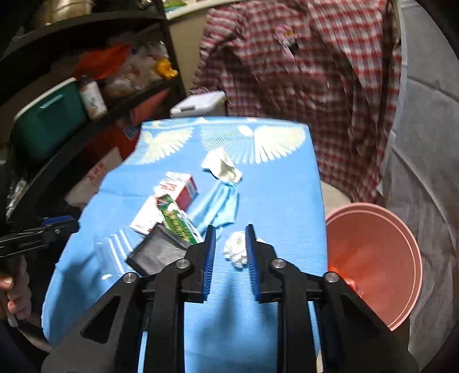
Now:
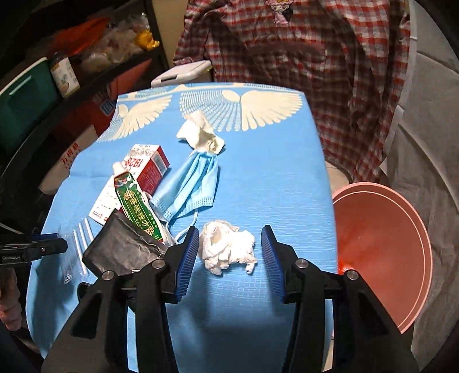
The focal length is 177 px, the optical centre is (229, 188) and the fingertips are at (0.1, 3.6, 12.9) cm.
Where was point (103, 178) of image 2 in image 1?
[136, 197]
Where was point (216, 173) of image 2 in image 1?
[236, 198]
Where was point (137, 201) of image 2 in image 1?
[176, 217]
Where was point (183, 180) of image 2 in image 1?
[211, 203]
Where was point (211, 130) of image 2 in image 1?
[231, 163]
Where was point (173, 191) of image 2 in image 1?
[204, 210]
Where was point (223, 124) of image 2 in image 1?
[239, 157]
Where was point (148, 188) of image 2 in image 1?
[182, 207]
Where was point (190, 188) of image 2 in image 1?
[217, 209]
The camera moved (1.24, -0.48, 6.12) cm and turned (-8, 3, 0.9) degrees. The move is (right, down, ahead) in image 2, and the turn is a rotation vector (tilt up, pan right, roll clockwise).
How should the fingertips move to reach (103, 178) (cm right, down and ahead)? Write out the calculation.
Same point in image 1: (136, 197)
Lens distortion: too large to triangulate
Estimated depth ≈ 24.0 cm
Right of the camera ≈ -21.1 cm
Down from the camera ≈ -1.6 cm
Offset = (right, down, depth) - fingertips = (-21.1, -1.6, 24.0) - (0.1, 3.6, 12.9) = (-21.2, -5.2, 11.1) cm
Between the fingers? no
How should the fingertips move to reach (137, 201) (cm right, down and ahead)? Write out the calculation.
Same point in image 1: (176, 217)
Lens distortion: too large to triangulate
Estimated depth ≈ 16.3 cm
Right of the camera ≈ -9.4 cm
Down from the camera ≈ 1.3 cm
Offset = (right, down, depth) - fingertips = (-9.4, 1.3, 16.3) - (0.1, 3.6, 12.9) = (-9.5, -2.3, 3.4) cm
Between the fingers? no
